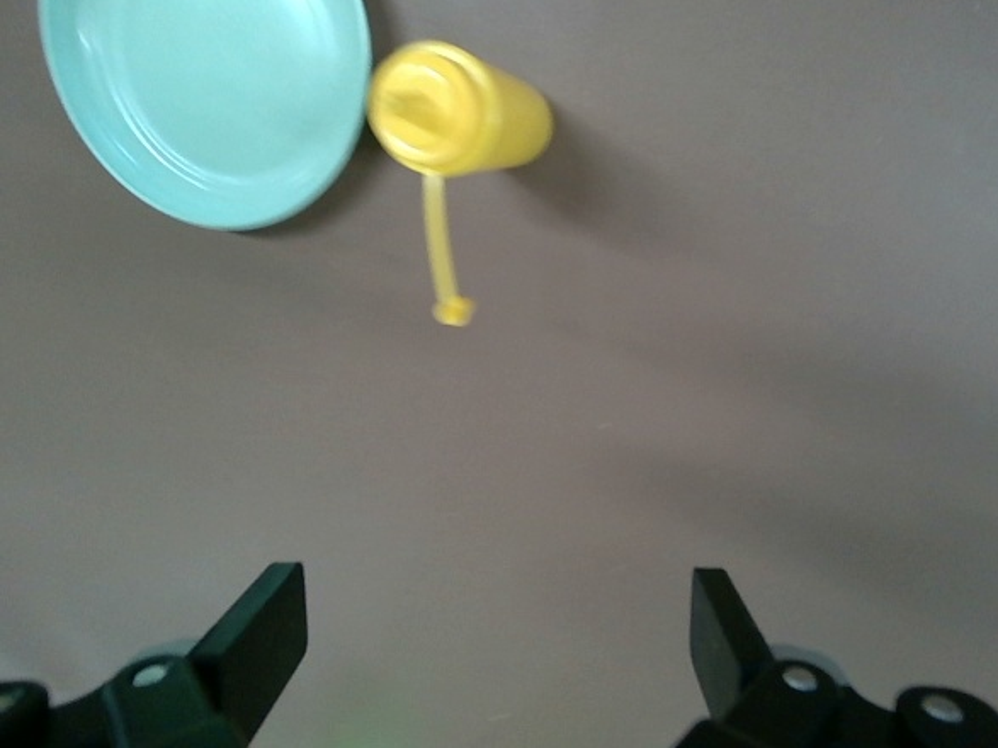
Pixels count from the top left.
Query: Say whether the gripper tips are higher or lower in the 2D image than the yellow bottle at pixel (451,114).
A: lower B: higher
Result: A
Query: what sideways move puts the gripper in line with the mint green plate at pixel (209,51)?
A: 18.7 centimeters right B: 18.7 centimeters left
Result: B
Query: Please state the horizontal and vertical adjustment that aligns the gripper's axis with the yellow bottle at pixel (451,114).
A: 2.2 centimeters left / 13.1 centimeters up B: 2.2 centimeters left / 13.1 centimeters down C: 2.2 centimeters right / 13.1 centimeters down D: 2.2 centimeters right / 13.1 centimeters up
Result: A
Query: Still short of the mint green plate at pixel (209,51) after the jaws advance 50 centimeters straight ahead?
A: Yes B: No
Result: B
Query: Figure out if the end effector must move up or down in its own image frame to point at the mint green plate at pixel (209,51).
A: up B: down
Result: A
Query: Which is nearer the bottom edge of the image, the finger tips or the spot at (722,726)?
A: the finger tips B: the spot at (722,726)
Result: B
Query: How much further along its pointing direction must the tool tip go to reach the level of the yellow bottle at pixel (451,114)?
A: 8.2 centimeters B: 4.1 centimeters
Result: A
